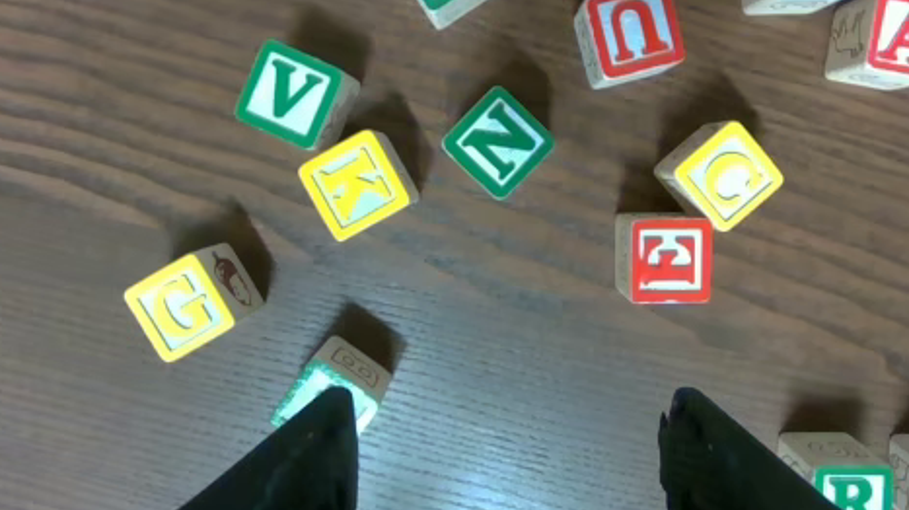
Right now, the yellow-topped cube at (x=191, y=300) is 17 cm from the gripper tips.
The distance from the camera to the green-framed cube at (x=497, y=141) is 22 cm.
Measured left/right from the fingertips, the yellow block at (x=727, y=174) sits 8 cm to the right.
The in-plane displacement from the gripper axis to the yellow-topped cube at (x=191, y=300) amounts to 11 cm to the left and 6 cm down.
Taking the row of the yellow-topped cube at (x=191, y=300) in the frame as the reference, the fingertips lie below it.
